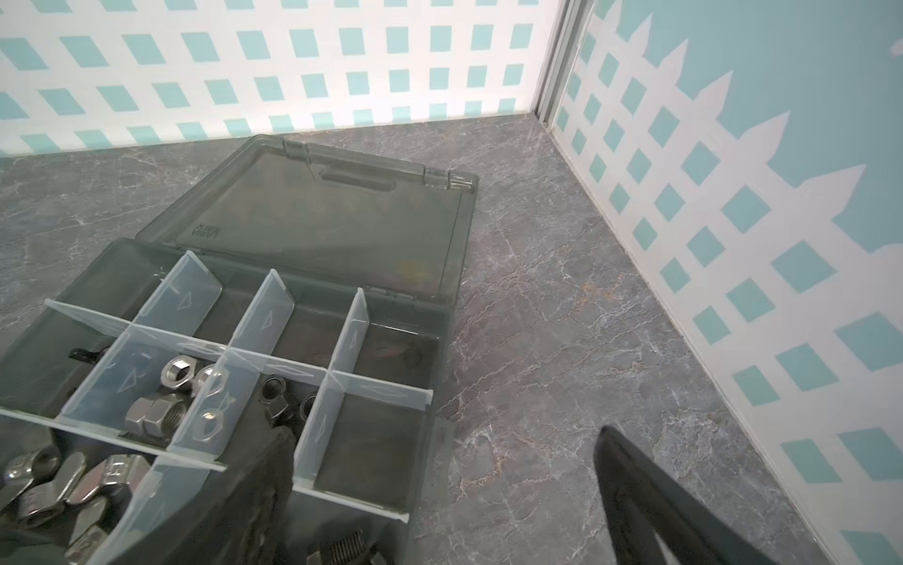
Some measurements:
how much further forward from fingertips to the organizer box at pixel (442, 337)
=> ~15.5 centimeters
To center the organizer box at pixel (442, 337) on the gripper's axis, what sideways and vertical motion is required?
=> 0.3 centimeters left; 7.7 centimeters down
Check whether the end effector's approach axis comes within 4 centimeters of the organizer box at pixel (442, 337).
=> no
